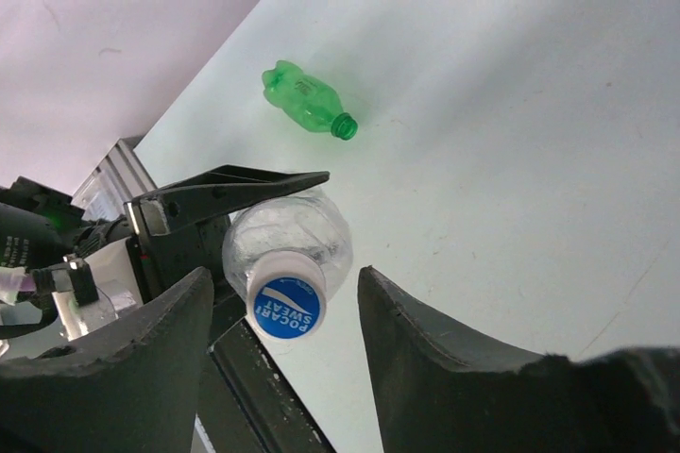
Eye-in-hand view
Does reaching the small green cap at (345,125) with the camera take a longer move than reaching the white cap at (286,294)? Answer: yes
If you set aside whichever of the white cap at (286,294) and the green bottle at (297,93) is farther from the camera, is the green bottle at (297,93) what remains? Answer: no
Cropping in from just one edge, from which edge, top or bottom, would the green bottle at (297,93) survive longer than the white cap at (286,294)? Answer: bottom
If y counts upward from the bottom of the image, does min(y of the white cap at (286,294), y of the green bottle at (297,93)) equal the y of the white cap at (286,294)? Answer: yes
